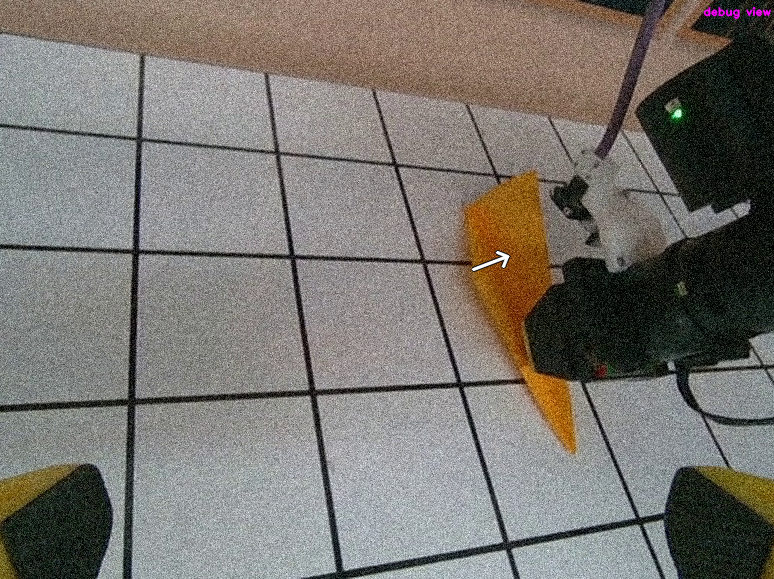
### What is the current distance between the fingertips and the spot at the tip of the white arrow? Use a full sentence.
The gap between the jaw tips and the spot at the tip of the white arrow is about 35 centimeters.

